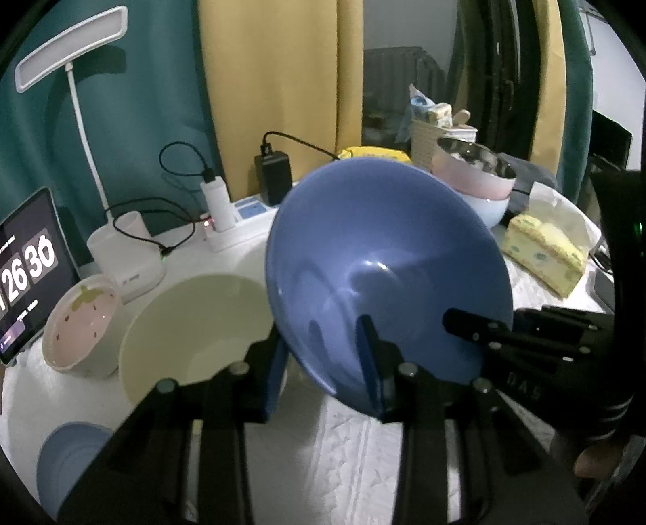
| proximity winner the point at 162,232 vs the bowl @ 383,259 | the bowl @ 383,259 |
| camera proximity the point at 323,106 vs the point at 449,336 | the point at 449,336 |
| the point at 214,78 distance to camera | 8.9 in |
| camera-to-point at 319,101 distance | 11.9 in |
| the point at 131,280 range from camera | 9.8 in |
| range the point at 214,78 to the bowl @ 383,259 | 11.5 in |
